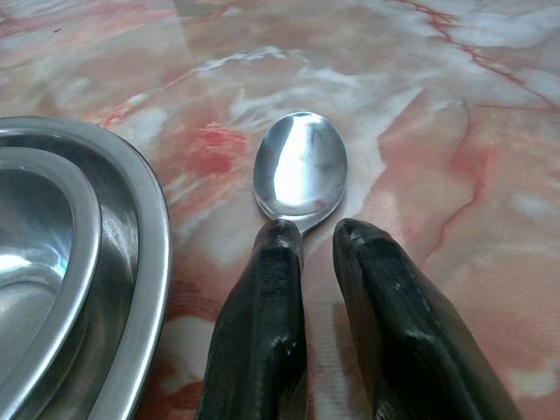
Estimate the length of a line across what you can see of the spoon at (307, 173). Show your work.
True size ~ 4.4 cm
Opposite edges: (258, 148), (345, 192)
Size in the image = sqrt((345 - 258)**2 + (192 - 148)**2) = 97 px
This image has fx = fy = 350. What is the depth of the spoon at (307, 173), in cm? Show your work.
Distance = focal length * true size / size in the image = 350 * 4.4 / 97 = 15.9 cm
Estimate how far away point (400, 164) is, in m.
0.16
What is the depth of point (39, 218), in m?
0.12
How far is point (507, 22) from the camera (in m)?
0.24
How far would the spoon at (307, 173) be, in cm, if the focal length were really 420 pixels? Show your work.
Distance = focal length * true size / size in the image = 420 * 4.4 / 97 = 19.1 cm
